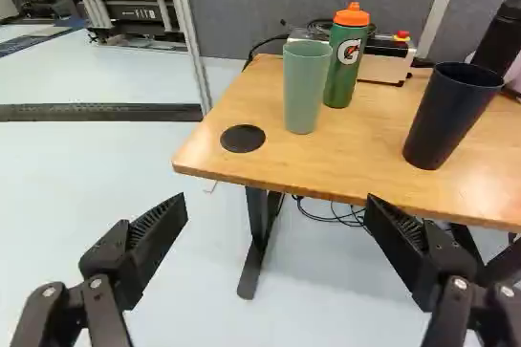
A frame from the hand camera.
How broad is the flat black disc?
~93 millimeters
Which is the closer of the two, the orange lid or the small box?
the orange lid
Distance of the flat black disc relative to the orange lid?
~317 millimeters
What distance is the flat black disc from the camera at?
~469 millimeters
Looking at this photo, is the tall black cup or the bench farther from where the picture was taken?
the bench
